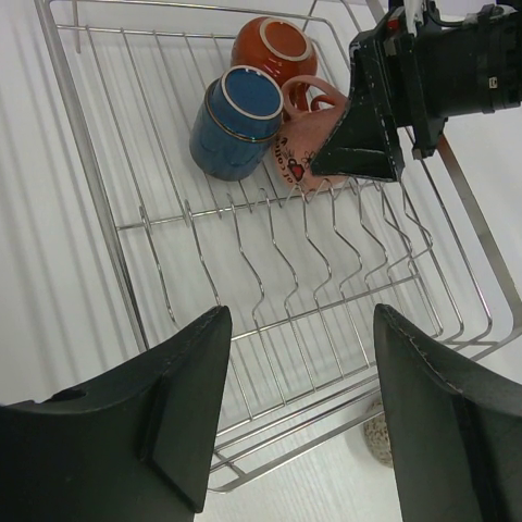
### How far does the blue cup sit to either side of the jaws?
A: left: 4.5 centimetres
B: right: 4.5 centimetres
A: left: 4.5 centimetres

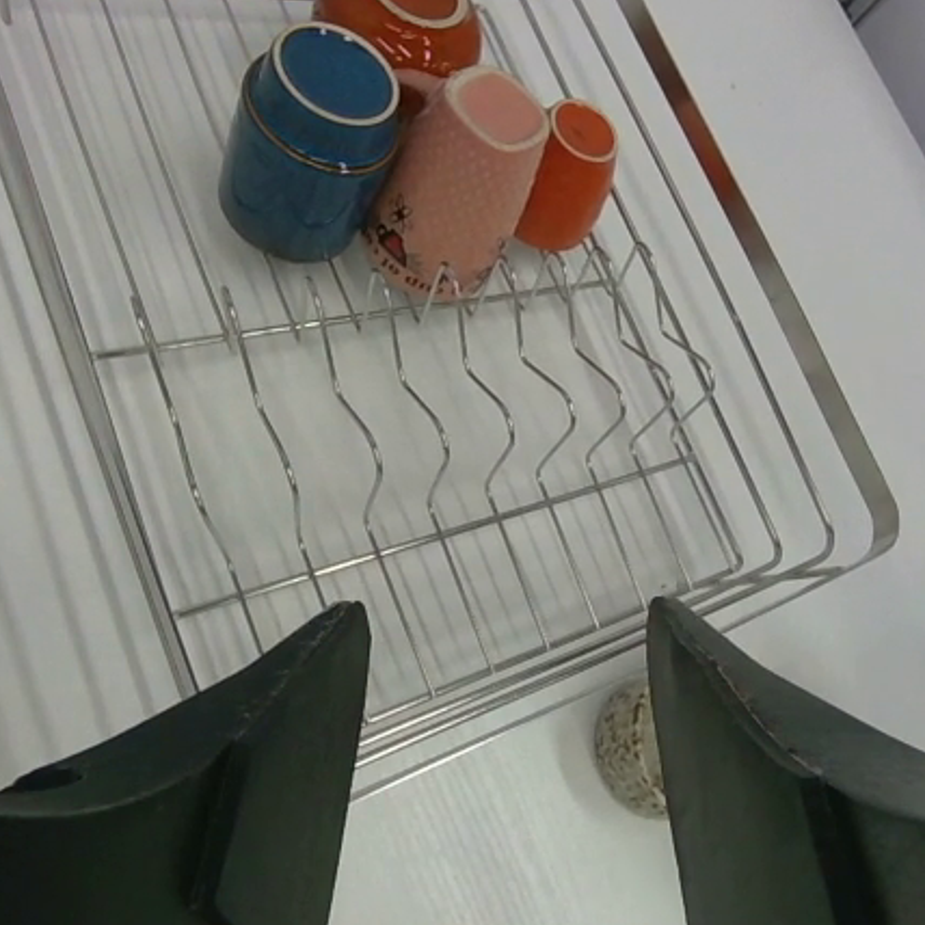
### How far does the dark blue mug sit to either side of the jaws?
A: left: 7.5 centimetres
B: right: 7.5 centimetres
A: left: 7.5 centimetres

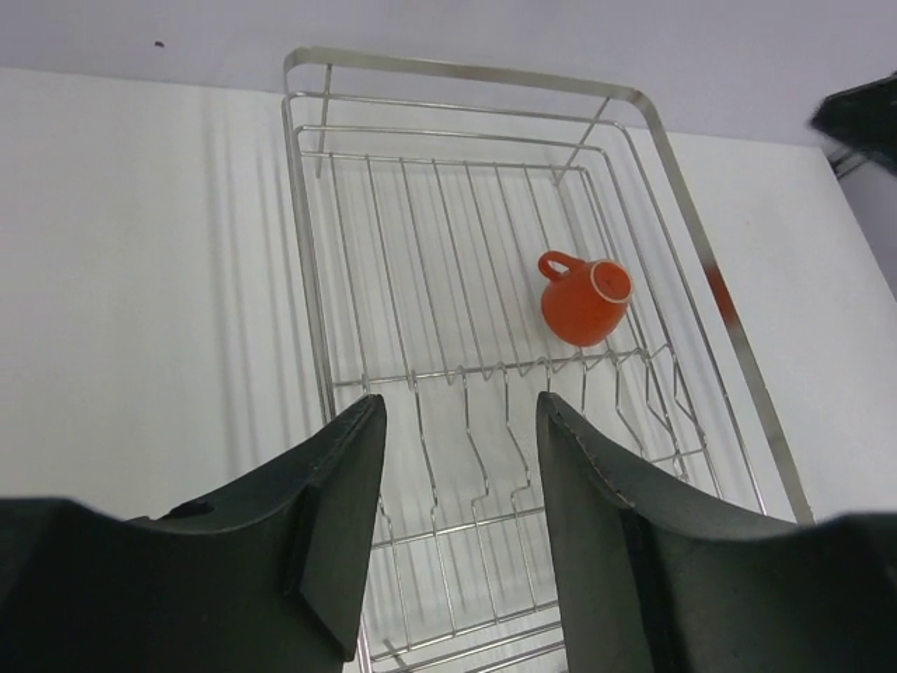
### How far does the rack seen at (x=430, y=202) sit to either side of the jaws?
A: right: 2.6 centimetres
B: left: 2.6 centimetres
B: left: 2.6 centimetres

